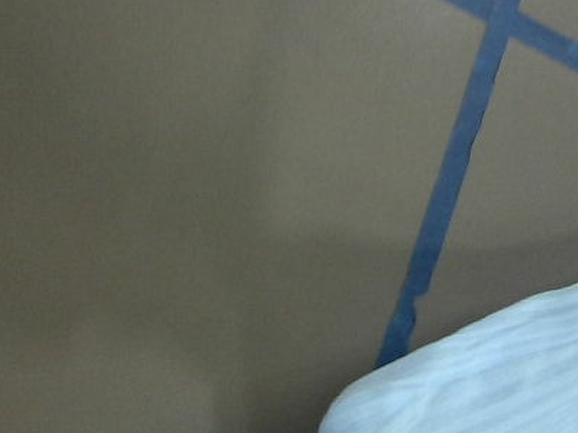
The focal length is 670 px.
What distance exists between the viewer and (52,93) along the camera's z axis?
7.38 inches

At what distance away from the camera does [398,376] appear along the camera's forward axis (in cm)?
20.7

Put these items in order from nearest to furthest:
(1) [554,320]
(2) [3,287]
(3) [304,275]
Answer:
(2) [3,287], (3) [304,275], (1) [554,320]

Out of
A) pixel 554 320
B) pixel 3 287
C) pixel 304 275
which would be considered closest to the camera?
pixel 3 287

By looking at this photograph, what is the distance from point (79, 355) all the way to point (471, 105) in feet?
0.483

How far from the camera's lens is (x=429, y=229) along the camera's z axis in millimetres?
221

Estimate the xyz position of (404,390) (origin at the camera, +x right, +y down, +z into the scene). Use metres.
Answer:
(0.035, 0.053, 0.207)

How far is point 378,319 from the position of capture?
216 mm

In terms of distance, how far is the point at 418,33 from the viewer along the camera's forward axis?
21.9 cm

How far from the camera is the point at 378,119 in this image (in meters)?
0.215

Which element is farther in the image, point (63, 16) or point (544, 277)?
point (544, 277)

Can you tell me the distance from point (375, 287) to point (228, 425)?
6.2 cm

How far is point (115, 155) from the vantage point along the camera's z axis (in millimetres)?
193

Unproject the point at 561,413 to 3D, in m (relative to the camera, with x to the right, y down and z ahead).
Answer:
(0.093, 0.067, 0.230)

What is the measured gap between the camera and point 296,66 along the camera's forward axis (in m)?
0.207

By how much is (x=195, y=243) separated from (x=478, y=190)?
0.098 metres

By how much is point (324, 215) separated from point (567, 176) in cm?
9.3

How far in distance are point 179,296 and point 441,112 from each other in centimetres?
10.5

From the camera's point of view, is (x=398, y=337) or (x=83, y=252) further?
(x=398, y=337)

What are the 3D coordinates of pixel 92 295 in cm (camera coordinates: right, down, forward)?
(-5.6, 2.2, 19.1)

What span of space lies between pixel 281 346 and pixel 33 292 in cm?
7.3

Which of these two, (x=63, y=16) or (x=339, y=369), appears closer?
(x=63, y=16)

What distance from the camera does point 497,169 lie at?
0.228m
